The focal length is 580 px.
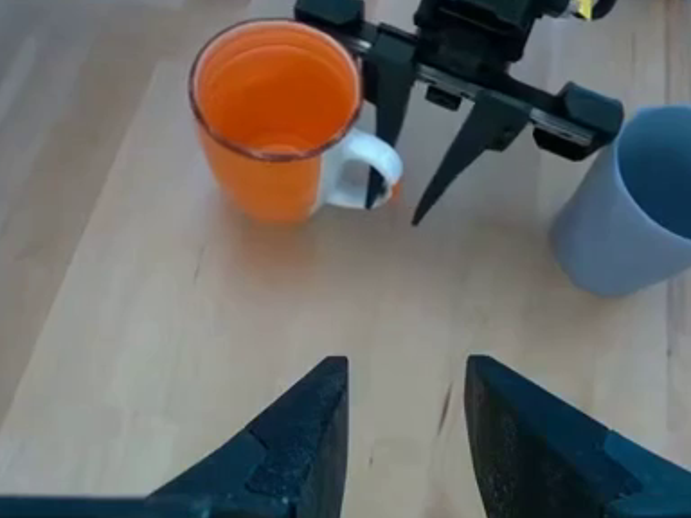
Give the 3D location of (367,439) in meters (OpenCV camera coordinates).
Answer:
(0.013, 0.104, 0.332)

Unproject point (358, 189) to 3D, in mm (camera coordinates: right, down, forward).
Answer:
(8, -40, 343)

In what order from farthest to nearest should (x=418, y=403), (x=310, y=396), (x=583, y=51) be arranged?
1. (x=583, y=51)
2. (x=418, y=403)
3. (x=310, y=396)

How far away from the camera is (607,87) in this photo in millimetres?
461

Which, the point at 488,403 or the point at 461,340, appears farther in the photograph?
the point at 461,340

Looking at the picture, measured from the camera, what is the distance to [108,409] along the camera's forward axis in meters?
0.324

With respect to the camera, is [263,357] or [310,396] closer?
[310,396]

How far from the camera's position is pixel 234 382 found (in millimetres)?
337

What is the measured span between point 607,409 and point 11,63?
1.508 ft

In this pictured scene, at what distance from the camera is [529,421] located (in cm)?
7.6

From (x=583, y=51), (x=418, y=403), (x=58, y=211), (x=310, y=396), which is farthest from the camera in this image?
(x=583, y=51)

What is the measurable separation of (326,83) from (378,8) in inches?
7.31

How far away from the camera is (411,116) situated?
1.401 feet

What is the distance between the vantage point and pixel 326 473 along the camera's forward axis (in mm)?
76

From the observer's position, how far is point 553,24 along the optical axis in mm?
481

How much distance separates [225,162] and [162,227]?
0.097 metres

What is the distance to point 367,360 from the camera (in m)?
0.351

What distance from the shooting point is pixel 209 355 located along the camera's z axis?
1.122 feet

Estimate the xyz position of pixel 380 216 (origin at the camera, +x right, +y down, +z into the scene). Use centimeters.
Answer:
(2.3, -2.8, 39.1)

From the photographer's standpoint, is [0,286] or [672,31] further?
[672,31]

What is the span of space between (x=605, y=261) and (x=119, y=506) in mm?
361

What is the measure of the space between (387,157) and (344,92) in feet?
0.133

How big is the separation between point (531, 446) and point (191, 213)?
1.088 feet
